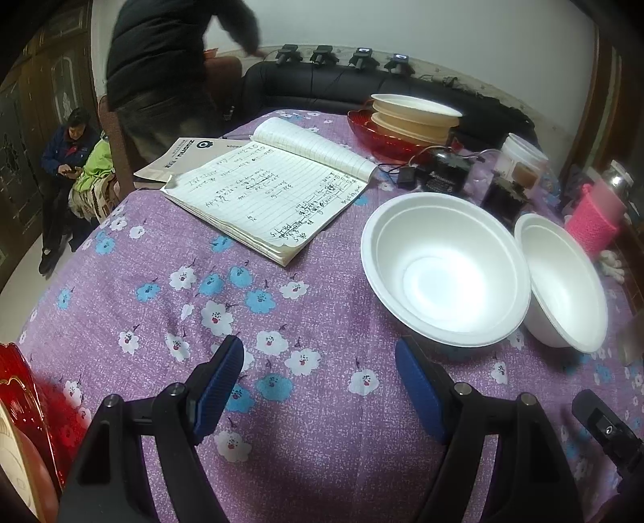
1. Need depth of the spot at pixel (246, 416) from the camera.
11.9 centimeters
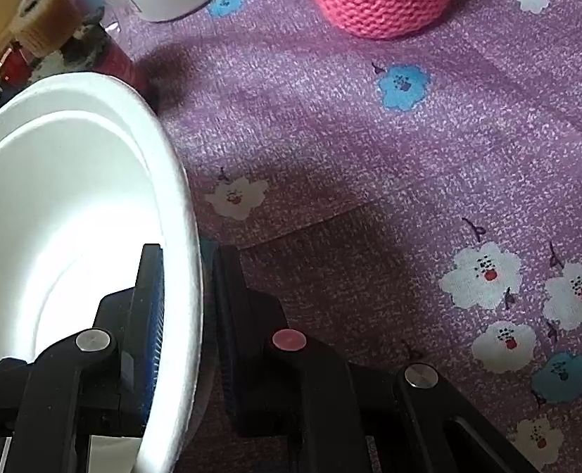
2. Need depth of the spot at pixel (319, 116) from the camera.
18.3 centimeters
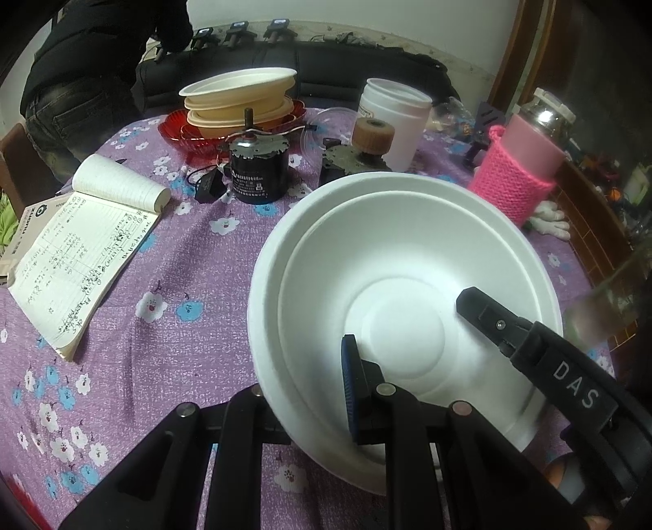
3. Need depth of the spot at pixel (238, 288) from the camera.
17.1 centimeters
